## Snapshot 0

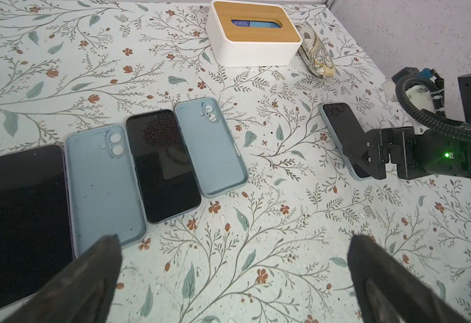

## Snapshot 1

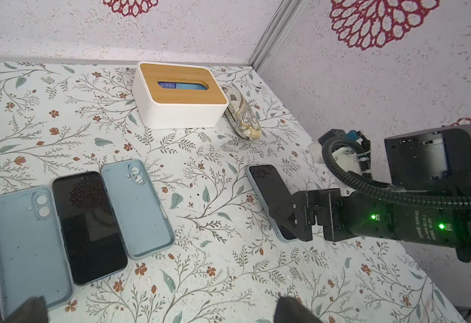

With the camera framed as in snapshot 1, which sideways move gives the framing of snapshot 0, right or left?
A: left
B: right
A: left
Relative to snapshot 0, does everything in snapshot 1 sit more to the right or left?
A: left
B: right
A: left
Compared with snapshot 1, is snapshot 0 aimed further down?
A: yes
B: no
A: yes
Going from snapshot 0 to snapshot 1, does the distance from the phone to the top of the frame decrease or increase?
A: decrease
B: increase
B: increase
